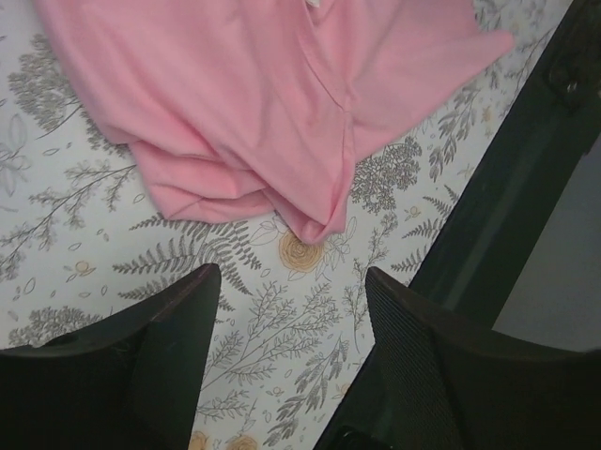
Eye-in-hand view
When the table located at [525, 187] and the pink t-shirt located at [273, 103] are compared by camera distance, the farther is the table.
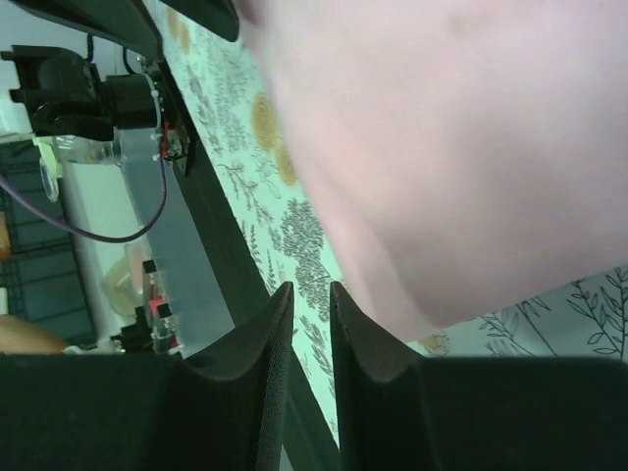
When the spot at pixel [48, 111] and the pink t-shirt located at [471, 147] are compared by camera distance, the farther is the spot at pixel [48, 111].
